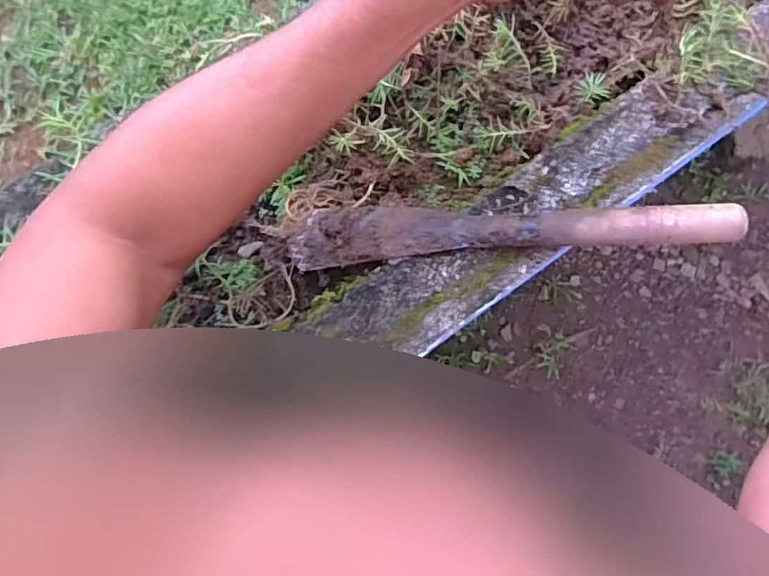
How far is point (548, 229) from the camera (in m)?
0.351
